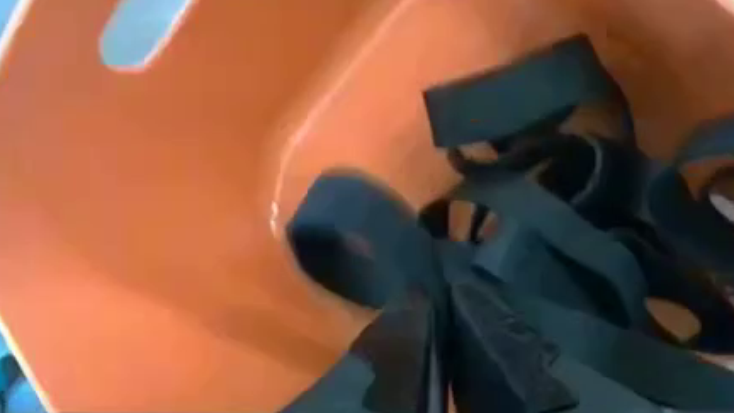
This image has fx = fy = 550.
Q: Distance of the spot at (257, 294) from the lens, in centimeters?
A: about 21.9 cm
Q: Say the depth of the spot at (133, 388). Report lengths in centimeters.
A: about 16.0 cm
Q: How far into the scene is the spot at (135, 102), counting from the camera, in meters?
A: about 0.181 m
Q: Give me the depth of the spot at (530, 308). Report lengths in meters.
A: about 0.140 m
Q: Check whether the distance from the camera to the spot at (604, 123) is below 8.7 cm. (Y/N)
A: N
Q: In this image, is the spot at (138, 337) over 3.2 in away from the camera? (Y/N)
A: Y
